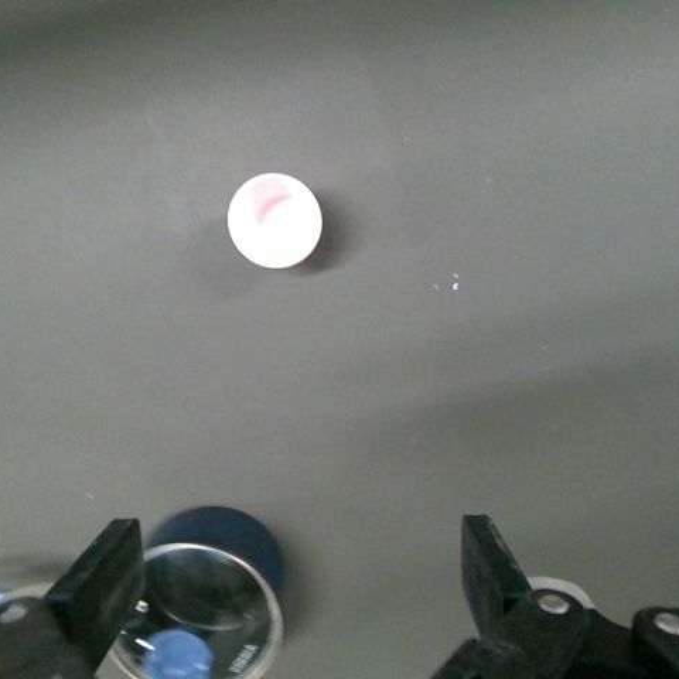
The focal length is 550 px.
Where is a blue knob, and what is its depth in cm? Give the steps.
Location: (176, 655)
Edge pixels: (146, 653), (211, 653)
Size in the image = 211 - 146 = 65 px
Physical size ≈ 6.3 cm
Depth = focal length × physical size / size in the image = 550 × 6.3 / 65 = 53.3 cm
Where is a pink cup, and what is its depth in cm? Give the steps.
Location: (275, 221)
Edge pixels: (240, 186), (309, 255)
Size in the image = √((309 - 240)² + (255 - 186)²) = 98 px
Physical size ≈ 8.2 cm
Depth = focal length × physical size / size in the image = 550 × 8.2 / 98 = 46.0 cm
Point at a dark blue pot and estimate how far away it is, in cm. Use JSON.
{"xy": [222, 543], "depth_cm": 52.4}
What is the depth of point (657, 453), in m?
0.57
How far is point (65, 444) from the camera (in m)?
0.57
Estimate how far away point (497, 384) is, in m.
0.56
